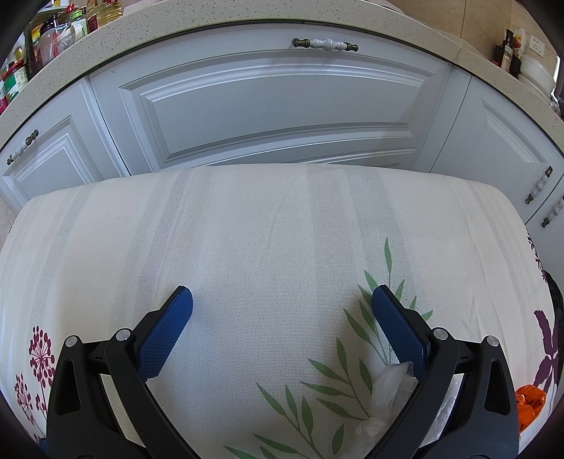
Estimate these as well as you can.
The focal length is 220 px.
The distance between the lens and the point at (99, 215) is 14.0 cm.
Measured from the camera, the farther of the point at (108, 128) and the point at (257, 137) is the point at (257, 137).
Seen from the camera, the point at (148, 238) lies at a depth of 12.9 cm.
